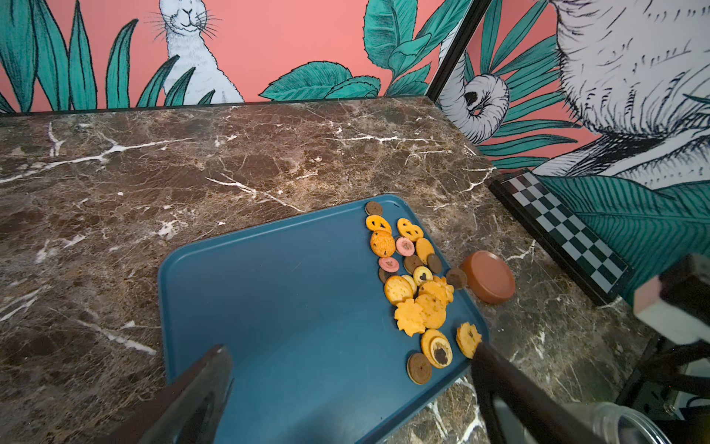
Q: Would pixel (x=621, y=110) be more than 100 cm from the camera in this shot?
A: No.
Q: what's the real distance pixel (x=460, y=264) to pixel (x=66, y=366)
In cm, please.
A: 50.1 cm.
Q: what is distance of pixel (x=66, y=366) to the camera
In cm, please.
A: 23.0 cm.
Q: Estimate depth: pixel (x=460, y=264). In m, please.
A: 0.431 m.
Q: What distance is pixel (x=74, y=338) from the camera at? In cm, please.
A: 24.2 cm.
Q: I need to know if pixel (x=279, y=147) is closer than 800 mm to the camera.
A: Yes.
